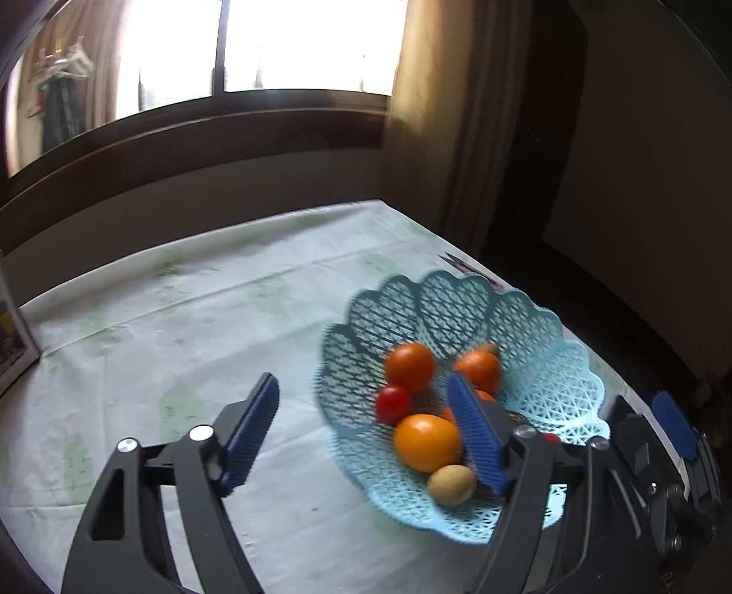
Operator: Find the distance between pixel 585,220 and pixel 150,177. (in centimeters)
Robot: 258.0
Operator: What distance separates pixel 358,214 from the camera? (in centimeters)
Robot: 45.3
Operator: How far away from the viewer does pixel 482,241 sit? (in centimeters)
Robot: 139.5
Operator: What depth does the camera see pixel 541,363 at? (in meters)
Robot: 0.208
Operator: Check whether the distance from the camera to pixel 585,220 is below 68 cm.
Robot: no
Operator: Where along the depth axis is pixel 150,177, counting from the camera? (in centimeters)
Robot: 43.9
